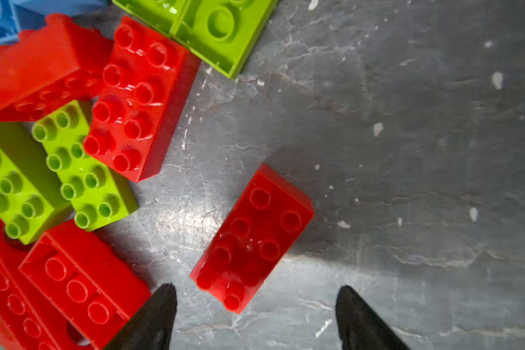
Operator: If the robot exchanged the positions of the green brick at (x=97, y=191) and the red lego at (x=272, y=212), would the red lego at (x=272, y=212) appear on the left or right of the green brick at (x=97, y=191)?
Robot: Left
Operator: Which side edge of the image is the red lego at (x=272, y=212) not nearer to than the green brick at (x=97, y=191), left or right?
Robot: Left
